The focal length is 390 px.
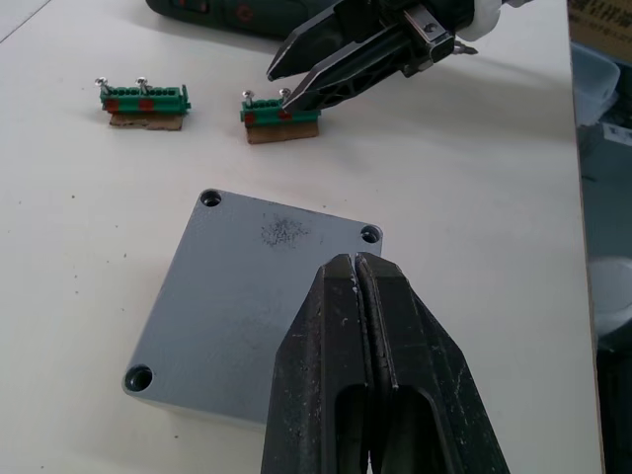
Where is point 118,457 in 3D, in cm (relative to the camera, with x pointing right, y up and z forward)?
(-7.7, -8.6, 14.8)

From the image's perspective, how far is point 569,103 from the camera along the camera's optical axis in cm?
29.0

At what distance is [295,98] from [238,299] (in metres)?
0.13

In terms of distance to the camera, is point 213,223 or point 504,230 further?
point 504,230

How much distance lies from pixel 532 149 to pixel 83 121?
0.948ft

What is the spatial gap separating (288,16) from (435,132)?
0.12m

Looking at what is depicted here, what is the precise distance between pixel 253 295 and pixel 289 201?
0.316ft

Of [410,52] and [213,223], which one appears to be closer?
[213,223]

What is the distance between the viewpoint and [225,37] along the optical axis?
0.930ft

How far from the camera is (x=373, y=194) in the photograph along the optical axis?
0.23 m

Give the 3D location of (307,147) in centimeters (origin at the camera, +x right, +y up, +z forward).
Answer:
(-0.6, 5.4, 23.6)

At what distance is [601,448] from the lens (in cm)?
17.5

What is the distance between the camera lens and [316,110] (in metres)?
0.22

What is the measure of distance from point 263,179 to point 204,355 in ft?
0.41

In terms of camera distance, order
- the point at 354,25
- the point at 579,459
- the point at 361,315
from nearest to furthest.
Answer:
the point at 361,315 → the point at 579,459 → the point at 354,25

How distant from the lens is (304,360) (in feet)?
0.21

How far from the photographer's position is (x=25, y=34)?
270mm

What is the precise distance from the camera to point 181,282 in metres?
0.13

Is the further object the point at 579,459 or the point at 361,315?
the point at 579,459

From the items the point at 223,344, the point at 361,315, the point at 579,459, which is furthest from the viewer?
the point at 579,459

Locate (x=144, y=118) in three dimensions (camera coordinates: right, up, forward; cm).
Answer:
(-10.3, 7.1, 23.1)

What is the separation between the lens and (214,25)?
10.79 inches

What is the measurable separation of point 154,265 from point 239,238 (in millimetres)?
75
